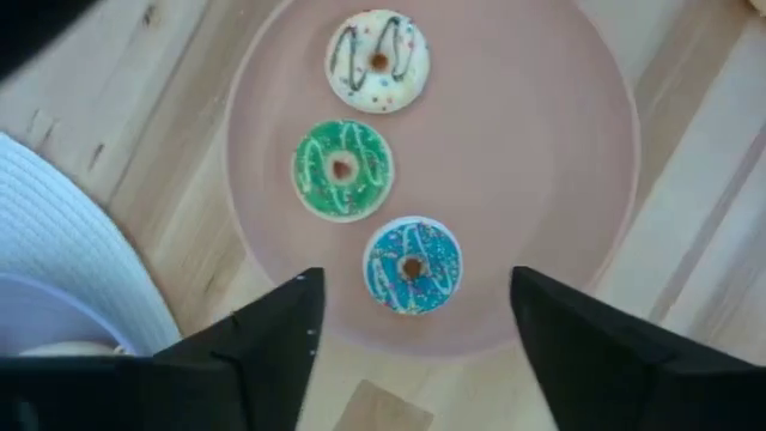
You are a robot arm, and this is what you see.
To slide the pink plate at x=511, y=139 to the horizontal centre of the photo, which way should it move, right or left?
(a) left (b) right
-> (a)
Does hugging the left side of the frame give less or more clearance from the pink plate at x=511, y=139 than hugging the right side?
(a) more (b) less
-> (a)
